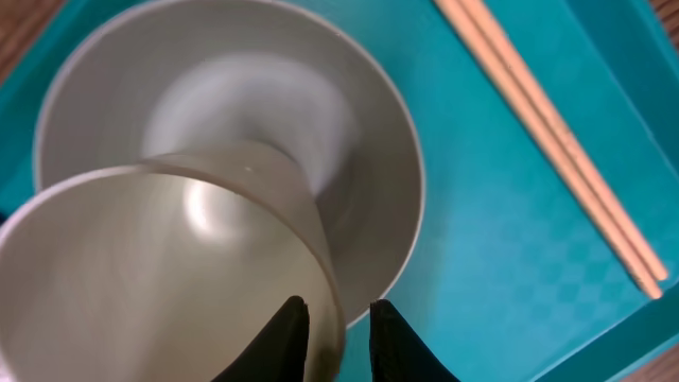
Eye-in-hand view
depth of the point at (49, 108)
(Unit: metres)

Approx. 0.097 metres.

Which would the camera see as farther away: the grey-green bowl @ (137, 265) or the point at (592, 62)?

The point at (592, 62).

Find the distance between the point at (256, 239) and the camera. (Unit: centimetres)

Approx. 16.2 centimetres.

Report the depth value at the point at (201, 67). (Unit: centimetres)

Approx. 13.0 centimetres.

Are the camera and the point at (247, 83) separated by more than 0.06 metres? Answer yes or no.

Yes.

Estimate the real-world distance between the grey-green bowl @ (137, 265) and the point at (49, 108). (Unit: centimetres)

Approx. 5.9 centimetres.

